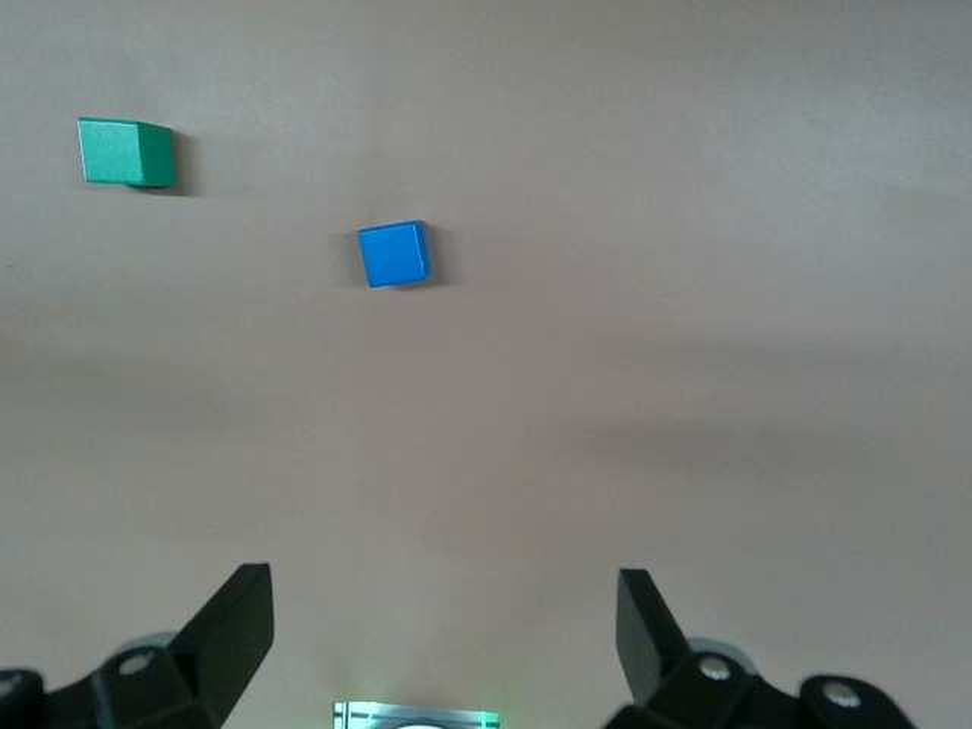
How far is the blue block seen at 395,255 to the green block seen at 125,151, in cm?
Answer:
22.8 centimetres
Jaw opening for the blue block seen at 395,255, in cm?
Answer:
5.6 centimetres
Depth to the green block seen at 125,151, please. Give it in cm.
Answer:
46.4 centimetres
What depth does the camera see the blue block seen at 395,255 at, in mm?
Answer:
494 millimetres
